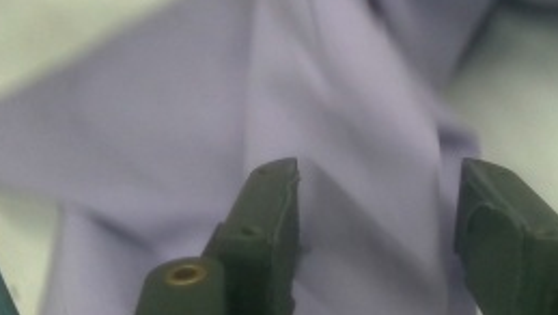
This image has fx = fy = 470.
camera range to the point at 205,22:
0.186 m
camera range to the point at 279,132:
0.150 m
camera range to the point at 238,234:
0.074 m
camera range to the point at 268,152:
0.152 m
